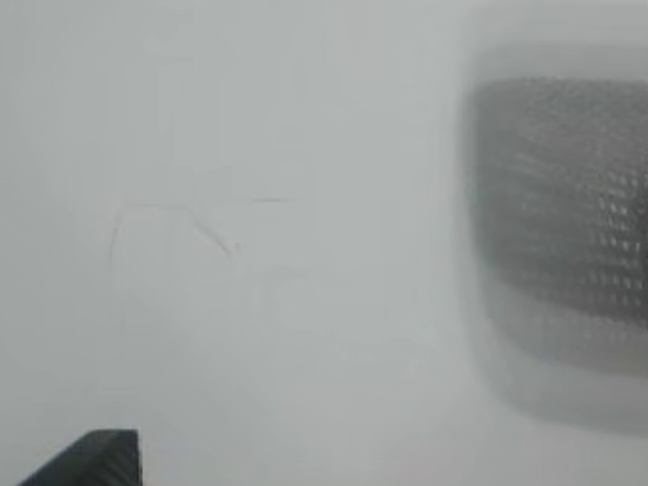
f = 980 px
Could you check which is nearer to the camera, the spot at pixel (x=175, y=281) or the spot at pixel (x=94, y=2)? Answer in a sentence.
Of the spot at pixel (x=175, y=281) and the spot at pixel (x=94, y=2), the one in front from the camera's view is the spot at pixel (x=175, y=281).
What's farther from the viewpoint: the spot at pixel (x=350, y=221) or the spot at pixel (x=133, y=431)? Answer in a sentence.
Of the spot at pixel (x=350, y=221) and the spot at pixel (x=133, y=431), the one with the larger depth is the spot at pixel (x=350, y=221).
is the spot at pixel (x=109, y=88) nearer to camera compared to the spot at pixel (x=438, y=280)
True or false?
false
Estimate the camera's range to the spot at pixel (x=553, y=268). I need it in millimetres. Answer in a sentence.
In camera coordinates, the spot at pixel (x=553, y=268) has a depth of 440 millimeters.
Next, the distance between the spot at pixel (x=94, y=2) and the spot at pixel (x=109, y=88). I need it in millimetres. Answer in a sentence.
The 3D distance between the spot at pixel (x=94, y=2) and the spot at pixel (x=109, y=88) comes to 72 millimeters.
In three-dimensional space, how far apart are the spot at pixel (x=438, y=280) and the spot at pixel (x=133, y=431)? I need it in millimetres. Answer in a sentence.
Between the spot at pixel (x=438, y=280) and the spot at pixel (x=133, y=431), the distance is 145 millimeters.
